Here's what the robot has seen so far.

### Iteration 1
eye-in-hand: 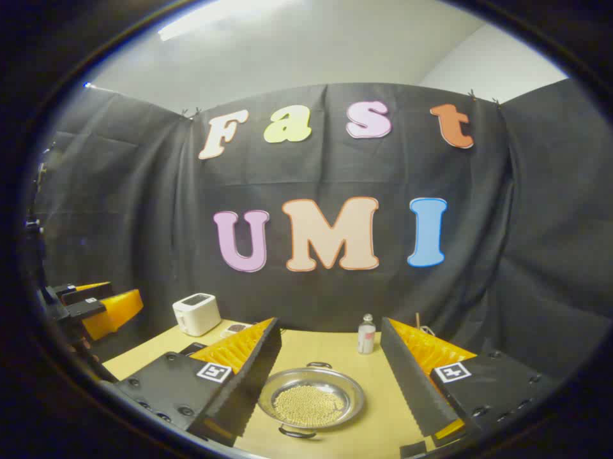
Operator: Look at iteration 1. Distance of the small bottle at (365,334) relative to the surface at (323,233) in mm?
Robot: 484mm

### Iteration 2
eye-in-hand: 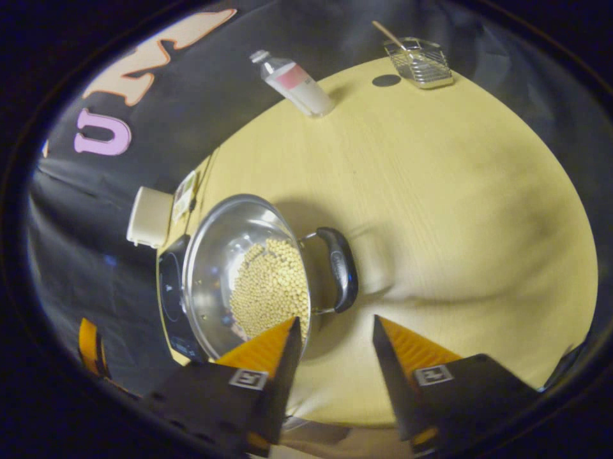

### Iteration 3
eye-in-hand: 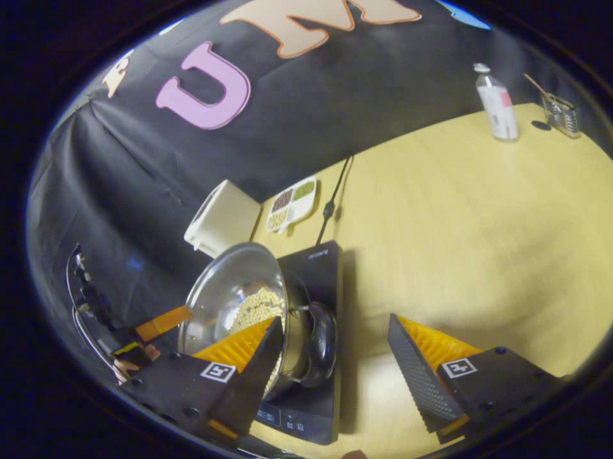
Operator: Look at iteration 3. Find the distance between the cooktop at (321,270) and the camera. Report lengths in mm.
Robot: 275mm
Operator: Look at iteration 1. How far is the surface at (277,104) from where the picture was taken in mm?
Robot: 921mm
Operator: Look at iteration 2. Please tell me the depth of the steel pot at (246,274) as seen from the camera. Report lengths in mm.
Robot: 327mm
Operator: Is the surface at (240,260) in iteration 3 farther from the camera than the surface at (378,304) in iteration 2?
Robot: Yes
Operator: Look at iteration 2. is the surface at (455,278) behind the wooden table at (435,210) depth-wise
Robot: No
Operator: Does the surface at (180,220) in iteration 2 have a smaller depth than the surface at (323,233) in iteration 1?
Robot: Yes
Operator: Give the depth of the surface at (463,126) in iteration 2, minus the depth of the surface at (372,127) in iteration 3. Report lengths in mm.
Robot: -279mm
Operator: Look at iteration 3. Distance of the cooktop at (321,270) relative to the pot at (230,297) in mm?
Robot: 174mm
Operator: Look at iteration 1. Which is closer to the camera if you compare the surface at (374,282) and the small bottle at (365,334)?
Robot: The small bottle at (365,334)
